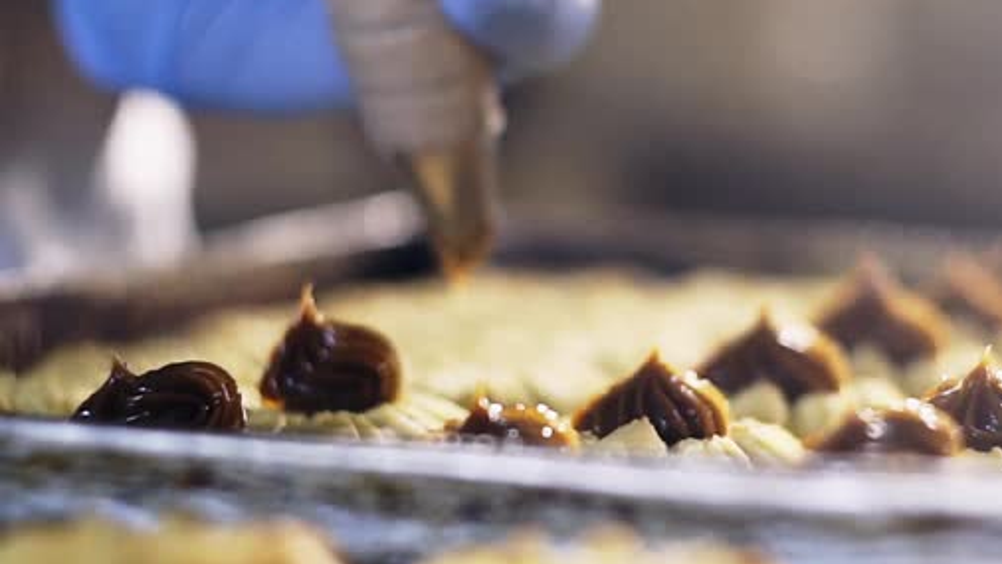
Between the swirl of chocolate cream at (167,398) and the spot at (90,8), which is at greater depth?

the spot at (90,8)

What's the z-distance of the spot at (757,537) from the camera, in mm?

about 248 millimeters

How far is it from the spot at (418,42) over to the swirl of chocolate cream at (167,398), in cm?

about 7.2 centimeters

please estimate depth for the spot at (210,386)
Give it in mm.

about 317 millimeters

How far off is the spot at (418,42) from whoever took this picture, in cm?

about 33.8 centimeters

